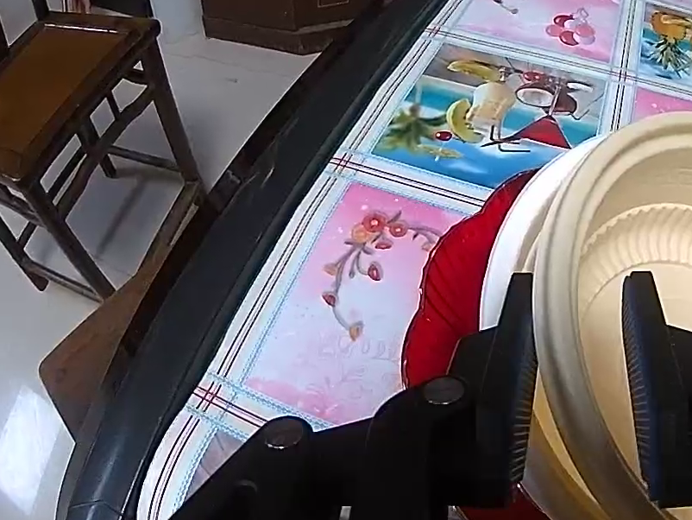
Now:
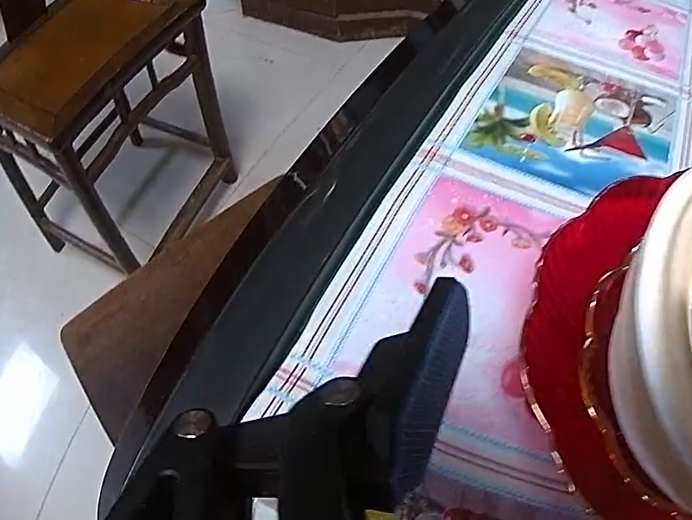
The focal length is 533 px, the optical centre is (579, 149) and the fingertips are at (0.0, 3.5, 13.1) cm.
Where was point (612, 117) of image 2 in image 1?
[534, 106]
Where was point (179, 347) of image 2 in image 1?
[112, 375]
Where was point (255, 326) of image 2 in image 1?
[175, 347]
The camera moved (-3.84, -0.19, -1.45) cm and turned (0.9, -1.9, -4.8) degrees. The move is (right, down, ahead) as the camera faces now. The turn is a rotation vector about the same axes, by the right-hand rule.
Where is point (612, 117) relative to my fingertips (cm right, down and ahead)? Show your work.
Same point in image 1: (534, 106)
Lens distortion: small
Corrected for the turn = (534, 106) rotated by (-0.9, 1.9, 4.8) degrees = (555, 112)
Parallax in x = 555 - 612 = -57 px
Pixels from centre = 555 - 579 = -24 px
Depth = (focal length × move right - pixels from centre × move ahead) / parallax = (533 × (-3.84) - (-24) × (-1.45)) / (-57) = (-2046.72 - 34.8) / (-57) = -2081.52 / (-57) = 36.5 cm
Right of the camera = (x - centre x) × depth / focal length = (612 - 579) × 36.5 / 533 = 2.3 cm
Down from the camera = (y - centre y) × depth / focal length = (117 - 149) × 36.5 / 533 = -2.2 cm
Offset = (right, down, depth) - fingertips = (2.3, -2.2, 36.5) - (0.0, 3.5, 13.1) = (2.3, -5.7, 23.4) cm
If I closed now, would that point be between the fingertips? no
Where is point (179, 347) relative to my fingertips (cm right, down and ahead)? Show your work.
Same point in image 1: (112, 375)
Lens distortion: too large to triangulate
Depth ≈ 17.5 cm
Right of the camera ≈ -17.8 cm
Down from the camera ≈ 8.8 cm
Offset = (right, down, depth) - fingertips = (-17.8, 8.8, 17.5) - (0.0, 3.5, 13.1) = (-17.8, 5.3, 4.4) cm
If I closed now, would that point be between the fingertips? no
